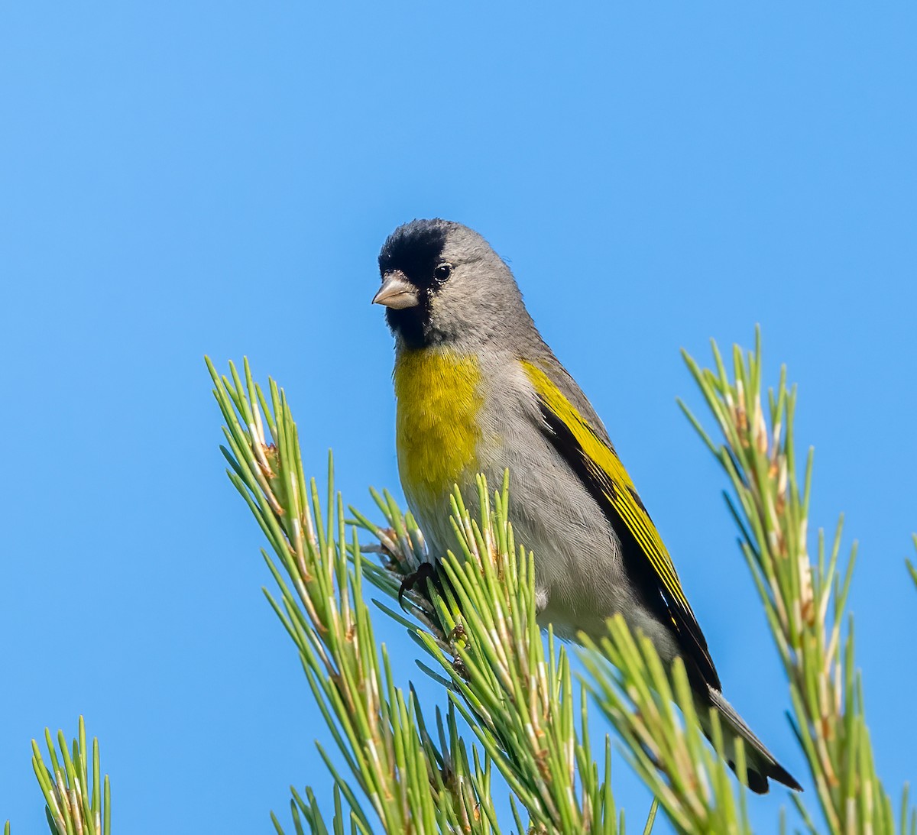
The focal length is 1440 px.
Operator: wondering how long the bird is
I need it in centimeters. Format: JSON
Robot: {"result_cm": 11.3}
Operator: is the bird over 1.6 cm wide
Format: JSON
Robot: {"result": true}
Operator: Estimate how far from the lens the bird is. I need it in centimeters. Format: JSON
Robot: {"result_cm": 24.3}
